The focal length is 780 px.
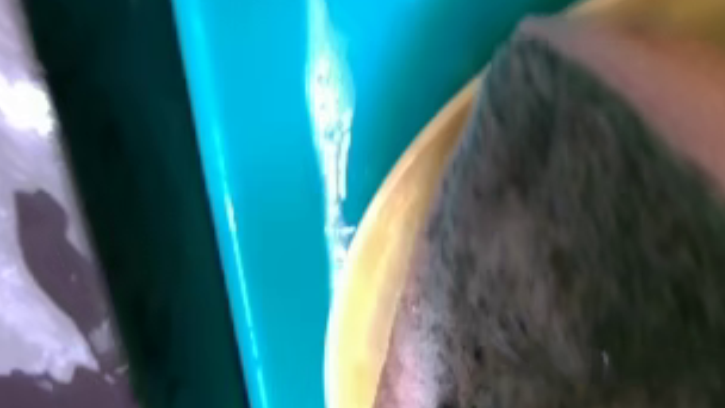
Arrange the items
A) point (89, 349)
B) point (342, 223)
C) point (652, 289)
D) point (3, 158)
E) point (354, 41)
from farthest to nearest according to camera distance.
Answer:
point (89, 349) → point (3, 158) → point (342, 223) → point (354, 41) → point (652, 289)

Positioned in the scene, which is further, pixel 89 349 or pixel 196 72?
pixel 89 349

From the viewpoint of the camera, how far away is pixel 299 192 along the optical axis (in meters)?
0.135

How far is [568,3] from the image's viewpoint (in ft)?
0.317

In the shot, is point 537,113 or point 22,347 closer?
point 537,113

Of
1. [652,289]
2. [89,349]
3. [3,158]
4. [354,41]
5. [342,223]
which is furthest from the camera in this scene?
[89,349]

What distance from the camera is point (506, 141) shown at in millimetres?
87

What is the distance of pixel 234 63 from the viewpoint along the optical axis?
12.6cm

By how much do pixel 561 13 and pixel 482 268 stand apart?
33 mm

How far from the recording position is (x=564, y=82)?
84 mm

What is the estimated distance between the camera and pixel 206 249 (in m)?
0.154

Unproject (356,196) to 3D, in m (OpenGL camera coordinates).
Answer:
(0.000, 0.001, -0.131)

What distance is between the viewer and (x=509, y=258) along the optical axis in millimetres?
87

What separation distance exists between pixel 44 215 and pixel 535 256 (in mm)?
118

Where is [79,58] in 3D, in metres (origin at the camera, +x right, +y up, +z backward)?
(-0.047, 0.025, -0.141)

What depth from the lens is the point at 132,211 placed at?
155 mm

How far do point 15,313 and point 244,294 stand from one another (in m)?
0.073

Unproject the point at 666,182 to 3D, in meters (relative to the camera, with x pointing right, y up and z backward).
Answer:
(0.033, 0.002, -0.080)

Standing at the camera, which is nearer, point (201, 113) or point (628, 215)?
point (628, 215)

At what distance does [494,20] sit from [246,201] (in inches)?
2.30

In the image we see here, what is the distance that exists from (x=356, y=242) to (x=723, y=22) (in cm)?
6.6

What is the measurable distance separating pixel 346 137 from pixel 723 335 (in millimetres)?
66

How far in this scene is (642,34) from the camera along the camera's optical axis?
0.286ft
